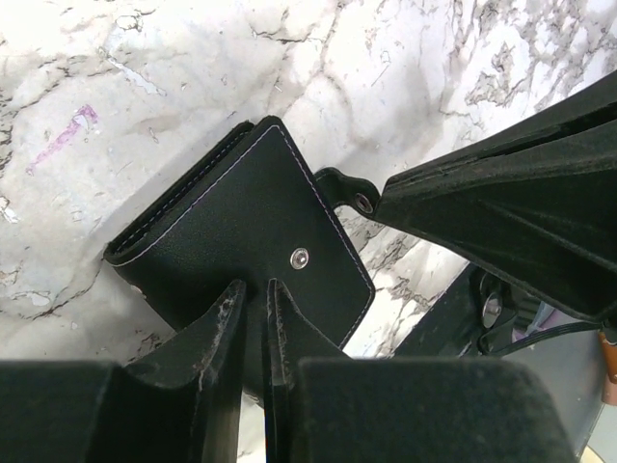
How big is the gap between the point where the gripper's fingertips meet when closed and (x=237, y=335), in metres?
0.04

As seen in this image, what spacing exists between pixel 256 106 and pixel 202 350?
109 mm

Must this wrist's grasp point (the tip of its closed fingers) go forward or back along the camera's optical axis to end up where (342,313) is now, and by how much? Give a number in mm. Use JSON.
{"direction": "forward", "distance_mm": 43}

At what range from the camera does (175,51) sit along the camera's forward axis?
13.6 centimetres

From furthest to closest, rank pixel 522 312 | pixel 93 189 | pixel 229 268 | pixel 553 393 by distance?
pixel 553 393 > pixel 522 312 > pixel 229 268 > pixel 93 189

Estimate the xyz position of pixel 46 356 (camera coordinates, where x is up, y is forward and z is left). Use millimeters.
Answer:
(-39, 123, 81)

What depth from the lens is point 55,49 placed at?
11.2cm

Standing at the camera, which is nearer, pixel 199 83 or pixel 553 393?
pixel 199 83

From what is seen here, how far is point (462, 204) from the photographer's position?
0.464 ft

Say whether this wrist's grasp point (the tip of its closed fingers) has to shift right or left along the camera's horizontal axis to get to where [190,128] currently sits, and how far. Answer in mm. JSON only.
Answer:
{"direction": "left", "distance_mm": 23}

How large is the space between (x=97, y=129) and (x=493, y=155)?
12.4 centimetres

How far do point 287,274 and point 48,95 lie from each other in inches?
3.93

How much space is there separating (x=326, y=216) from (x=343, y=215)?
0.128 ft

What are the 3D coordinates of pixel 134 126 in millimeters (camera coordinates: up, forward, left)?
(34, 131, 56)

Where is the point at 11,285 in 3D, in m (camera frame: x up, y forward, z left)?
(-0.016, 0.113, 0.085)

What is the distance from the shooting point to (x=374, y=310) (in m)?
0.24

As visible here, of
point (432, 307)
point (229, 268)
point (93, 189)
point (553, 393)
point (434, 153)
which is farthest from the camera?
point (553, 393)

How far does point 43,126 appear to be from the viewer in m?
0.11

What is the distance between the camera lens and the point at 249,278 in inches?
6.00

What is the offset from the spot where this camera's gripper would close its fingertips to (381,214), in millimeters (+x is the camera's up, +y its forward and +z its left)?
(27, 8, -45)

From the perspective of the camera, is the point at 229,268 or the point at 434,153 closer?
the point at 229,268

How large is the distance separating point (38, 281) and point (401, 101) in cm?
18.9

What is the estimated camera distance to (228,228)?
0.14 metres

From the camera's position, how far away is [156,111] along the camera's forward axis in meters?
0.14

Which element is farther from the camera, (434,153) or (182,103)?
(434,153)

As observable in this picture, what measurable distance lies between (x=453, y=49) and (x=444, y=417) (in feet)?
0.86

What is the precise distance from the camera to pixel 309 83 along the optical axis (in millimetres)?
180
